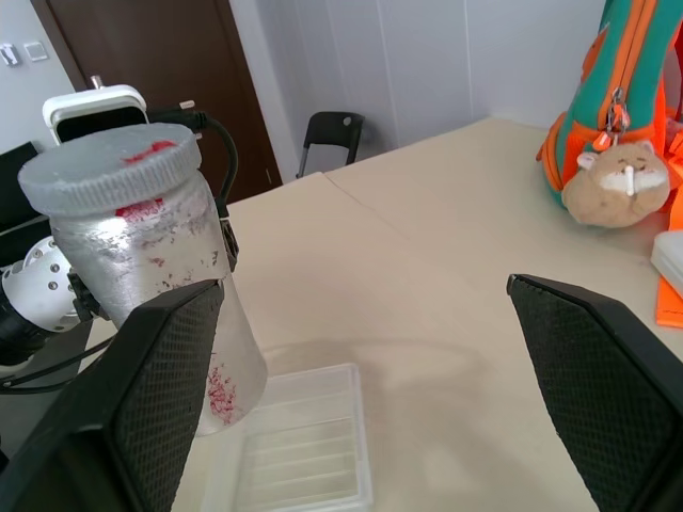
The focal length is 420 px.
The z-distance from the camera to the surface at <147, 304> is 79 millimeters.
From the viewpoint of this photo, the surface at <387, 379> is 329 millimeters away.
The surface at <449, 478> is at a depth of 254 millimeters.
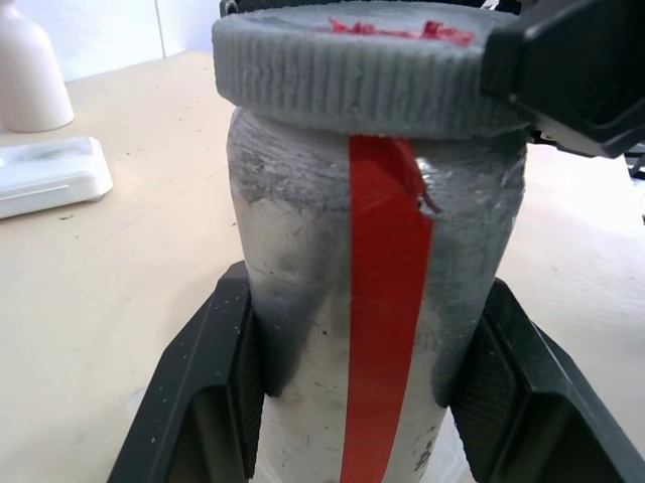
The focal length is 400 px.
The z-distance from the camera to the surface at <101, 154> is 356 millimeters.
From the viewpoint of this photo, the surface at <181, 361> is 60 millimeters away.
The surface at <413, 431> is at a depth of 75 millimeters.
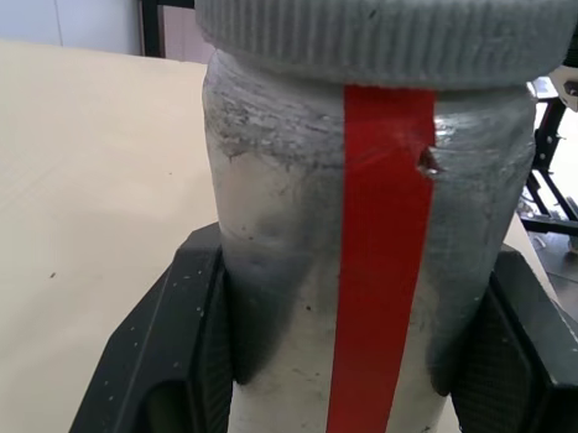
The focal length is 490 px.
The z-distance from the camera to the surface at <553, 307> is 66 millimeters.
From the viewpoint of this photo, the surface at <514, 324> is 64 millimeters away.
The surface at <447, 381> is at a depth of 79 millimeters.
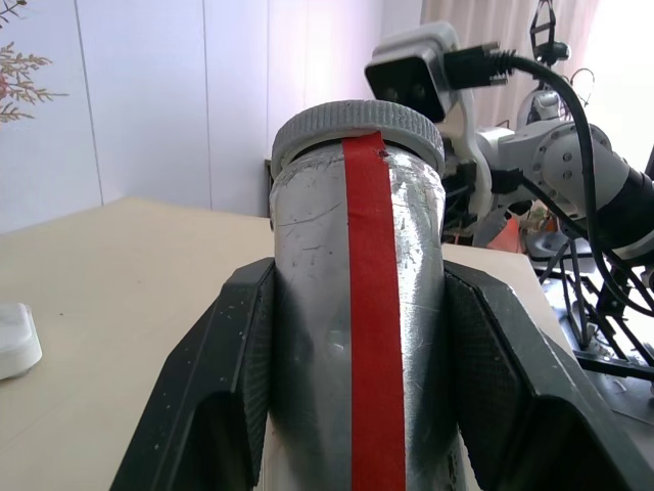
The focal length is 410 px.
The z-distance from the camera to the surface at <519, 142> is 273 millimeters.
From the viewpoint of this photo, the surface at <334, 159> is 90 millimeters away.
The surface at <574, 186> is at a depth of 273 millimeters.
